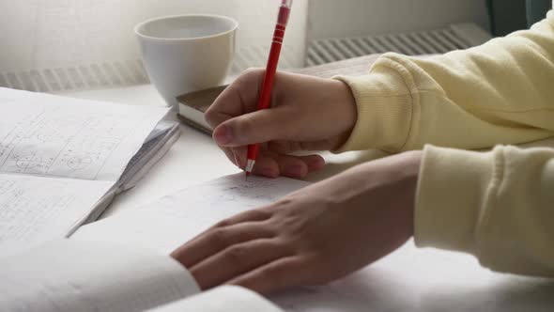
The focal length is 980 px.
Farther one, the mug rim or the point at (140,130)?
Farther: the mug rim
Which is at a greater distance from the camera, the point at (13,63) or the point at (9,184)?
The point at (13,63) is more distant.
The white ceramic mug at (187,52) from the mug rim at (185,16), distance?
I get 0.082m.
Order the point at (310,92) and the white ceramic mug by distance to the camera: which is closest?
The point at (310,92) is closest.
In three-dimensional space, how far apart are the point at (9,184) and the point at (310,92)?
That's roughly 0.239m.
